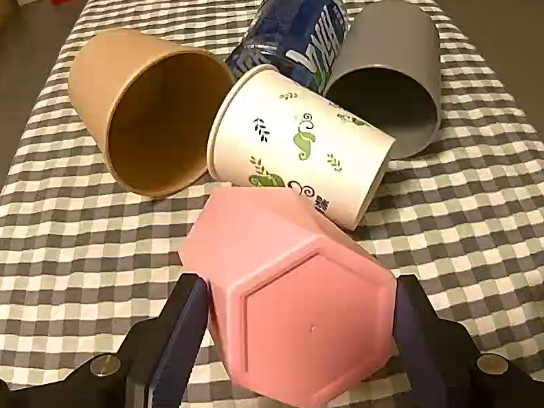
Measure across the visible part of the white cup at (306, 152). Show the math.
Actual span ≈ 8.5 cm
Endpoints: (219, 111), (377, 186)
Span in the image = √((377 − 219)² + (186 − 111)²) = 175 px
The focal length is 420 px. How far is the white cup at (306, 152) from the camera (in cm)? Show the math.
Distance = focal length × actual span ÷ span in the image = 420 × 8.5 ÷ 175 = 20.4 cm
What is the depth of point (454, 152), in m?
0.27
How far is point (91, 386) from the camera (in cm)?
6.8
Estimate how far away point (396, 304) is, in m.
0.11
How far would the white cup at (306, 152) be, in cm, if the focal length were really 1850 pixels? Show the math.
Distance = focal length × actual span ÷ span in the image = 1850 × 8.5 ÷ 175 = 89.9 cm
